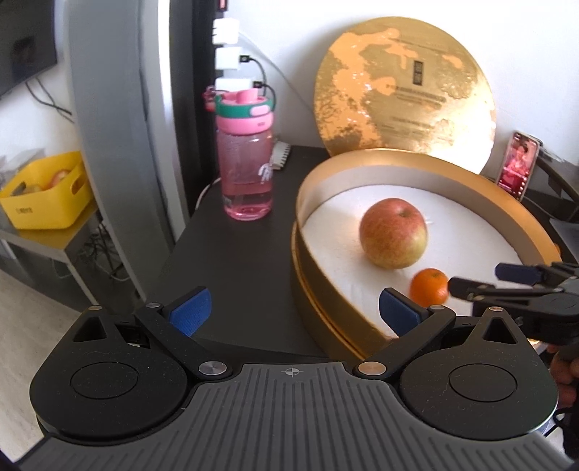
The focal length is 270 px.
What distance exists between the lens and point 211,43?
1.207ft

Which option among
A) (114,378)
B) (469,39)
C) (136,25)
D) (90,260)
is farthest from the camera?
(90,260)

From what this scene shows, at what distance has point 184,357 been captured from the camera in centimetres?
6.3

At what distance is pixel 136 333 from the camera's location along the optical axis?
8.2cm

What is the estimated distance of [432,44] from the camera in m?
0.367

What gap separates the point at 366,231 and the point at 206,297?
19.7cm

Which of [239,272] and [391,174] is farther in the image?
[391,174]

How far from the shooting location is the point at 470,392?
44 millimetres

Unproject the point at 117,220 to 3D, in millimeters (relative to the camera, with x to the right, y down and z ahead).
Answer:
(-391, -16, 502)

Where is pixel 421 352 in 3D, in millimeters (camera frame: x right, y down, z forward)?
(37, 37, 68)

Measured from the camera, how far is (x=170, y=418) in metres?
0.042

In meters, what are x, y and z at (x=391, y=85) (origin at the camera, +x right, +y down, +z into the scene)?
(0.169, -0.250, 0.407)

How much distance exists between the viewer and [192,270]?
308 mm

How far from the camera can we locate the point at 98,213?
0.538m

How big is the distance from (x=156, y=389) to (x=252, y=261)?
0.277 metres

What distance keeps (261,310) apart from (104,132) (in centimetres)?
40.4

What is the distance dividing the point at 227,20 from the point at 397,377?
0.496 m

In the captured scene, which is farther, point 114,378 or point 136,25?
point 136,25

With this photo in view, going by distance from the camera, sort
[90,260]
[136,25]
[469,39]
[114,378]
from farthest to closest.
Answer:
[90,260], [469,39], [136,25], [114,378]

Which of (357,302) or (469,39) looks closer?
(357,302)

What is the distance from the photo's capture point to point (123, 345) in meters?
0.062

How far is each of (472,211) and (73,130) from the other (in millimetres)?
1029

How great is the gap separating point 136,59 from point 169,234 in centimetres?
34.7
